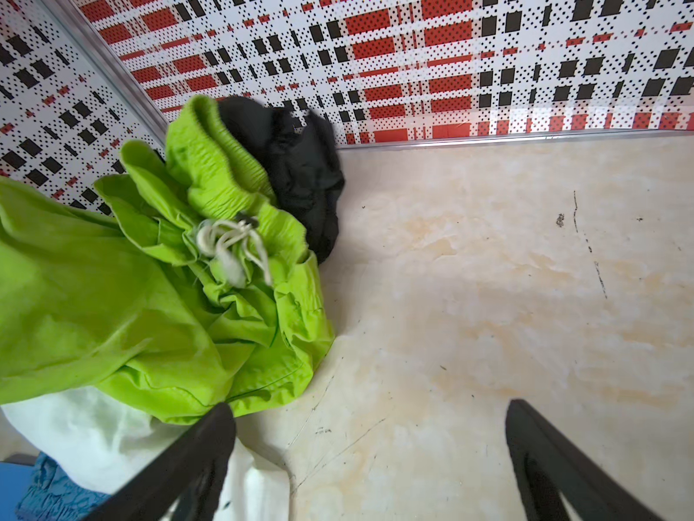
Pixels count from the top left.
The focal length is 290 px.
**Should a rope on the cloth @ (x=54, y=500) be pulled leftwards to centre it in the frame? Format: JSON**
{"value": "no"}

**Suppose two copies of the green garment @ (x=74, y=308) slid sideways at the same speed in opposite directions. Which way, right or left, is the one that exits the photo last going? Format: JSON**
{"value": "right"}

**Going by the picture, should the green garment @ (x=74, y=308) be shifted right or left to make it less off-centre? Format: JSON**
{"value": "right"}

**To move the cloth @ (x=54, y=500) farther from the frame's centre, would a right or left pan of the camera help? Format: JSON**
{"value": "right"}

